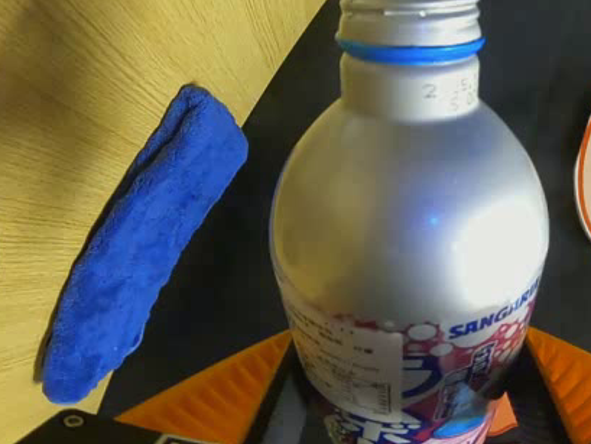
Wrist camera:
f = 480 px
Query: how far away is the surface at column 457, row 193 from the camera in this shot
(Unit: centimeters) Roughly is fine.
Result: approx. 8 centimeters
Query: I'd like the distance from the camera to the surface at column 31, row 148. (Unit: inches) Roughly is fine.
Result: approx. 7 inches
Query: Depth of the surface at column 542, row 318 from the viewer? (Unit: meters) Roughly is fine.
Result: approx. 0.41 meters
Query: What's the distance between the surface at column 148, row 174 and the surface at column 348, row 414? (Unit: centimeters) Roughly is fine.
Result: approx. 20 centimeters
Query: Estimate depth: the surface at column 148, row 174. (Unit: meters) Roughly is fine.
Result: approx. 0.27 meters
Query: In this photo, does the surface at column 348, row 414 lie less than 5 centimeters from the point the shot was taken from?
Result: no
